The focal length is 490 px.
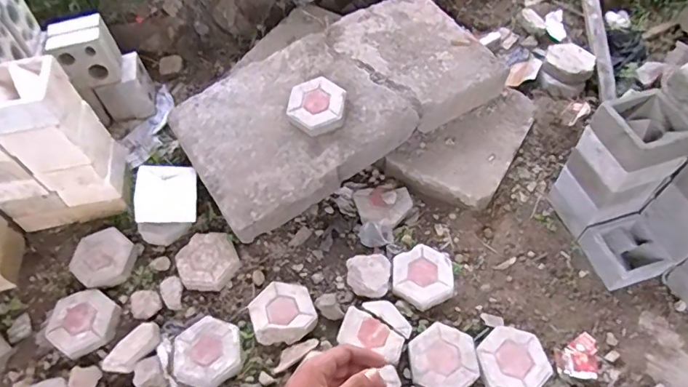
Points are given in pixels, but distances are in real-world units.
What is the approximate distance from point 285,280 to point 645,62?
1.791 meters

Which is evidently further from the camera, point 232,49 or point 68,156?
point 232,49

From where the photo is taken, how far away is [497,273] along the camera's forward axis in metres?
1.671

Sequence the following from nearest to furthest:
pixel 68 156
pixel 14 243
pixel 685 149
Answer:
1. pixel 685 149
2. pixel 68 156
3. pixel 14 243

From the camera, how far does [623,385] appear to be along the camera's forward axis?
142.6 centimetres

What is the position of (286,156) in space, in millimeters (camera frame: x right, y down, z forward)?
(-204, -129, 1712)

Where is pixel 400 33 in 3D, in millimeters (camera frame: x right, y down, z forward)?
(228, -647, 1971)

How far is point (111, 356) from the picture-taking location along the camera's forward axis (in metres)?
1.459

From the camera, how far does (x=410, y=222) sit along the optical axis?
1.797 m

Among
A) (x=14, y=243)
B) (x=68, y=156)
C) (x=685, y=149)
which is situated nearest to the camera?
(x=685, y=149)

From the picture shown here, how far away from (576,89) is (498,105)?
397 millimetres

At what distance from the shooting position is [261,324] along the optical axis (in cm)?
153.5

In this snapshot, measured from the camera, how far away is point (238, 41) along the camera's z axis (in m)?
2.304

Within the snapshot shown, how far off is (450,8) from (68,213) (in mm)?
1940

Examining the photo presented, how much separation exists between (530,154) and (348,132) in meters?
0.740

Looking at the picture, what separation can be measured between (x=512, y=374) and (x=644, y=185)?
0.704 meters

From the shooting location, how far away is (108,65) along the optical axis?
75.89 inches

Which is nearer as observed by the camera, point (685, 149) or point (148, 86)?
point (685, 149)

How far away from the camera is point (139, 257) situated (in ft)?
5.595

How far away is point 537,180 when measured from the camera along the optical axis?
186.6cm

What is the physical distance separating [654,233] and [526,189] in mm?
437

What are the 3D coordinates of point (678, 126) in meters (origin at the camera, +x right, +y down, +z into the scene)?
(0.970, -0.195, 1.409)
